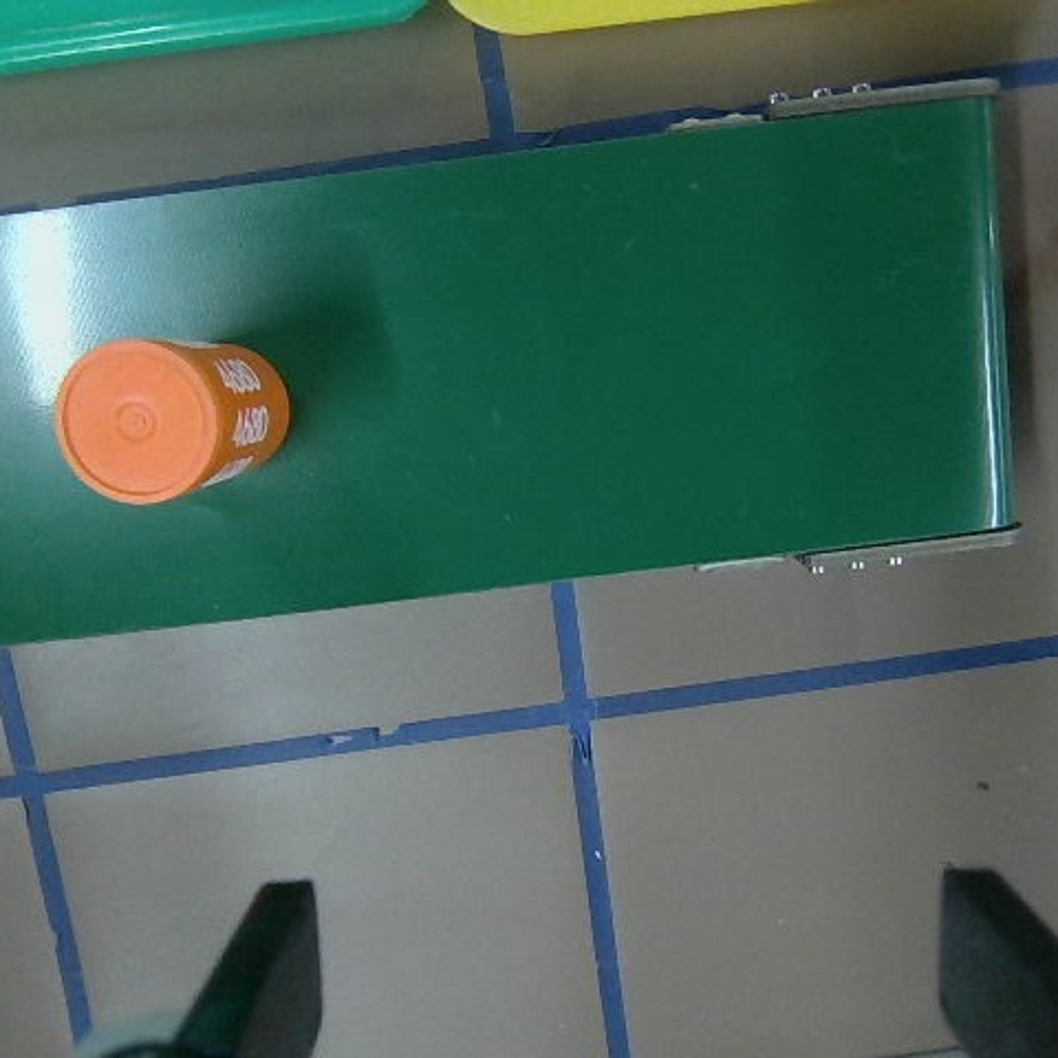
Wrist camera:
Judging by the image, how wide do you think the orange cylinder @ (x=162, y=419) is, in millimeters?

44mm

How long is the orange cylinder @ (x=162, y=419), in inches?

3in

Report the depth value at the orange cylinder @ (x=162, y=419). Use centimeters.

29cm

